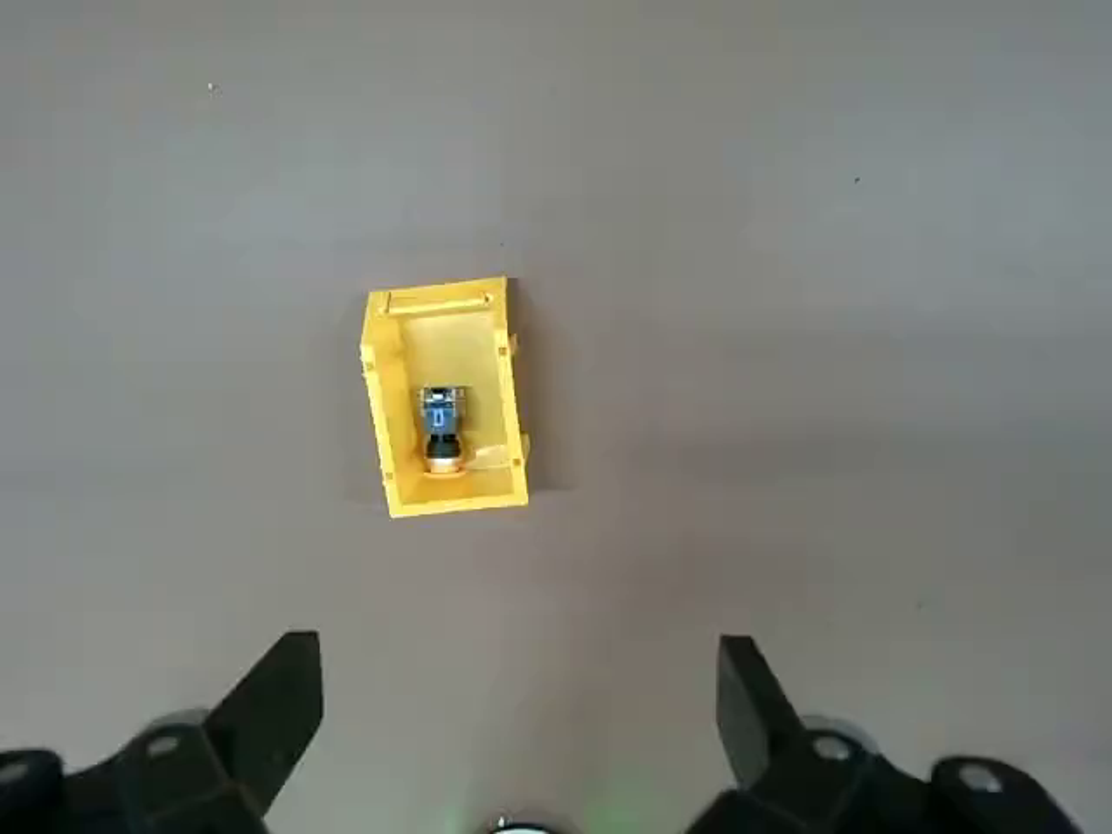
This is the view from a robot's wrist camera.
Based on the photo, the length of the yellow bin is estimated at nineteen centimetres.
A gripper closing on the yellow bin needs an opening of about eleven centimetres.
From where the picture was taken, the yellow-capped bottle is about fifty-six centimetres away.
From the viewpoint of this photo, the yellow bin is fifty-three centimetres away.
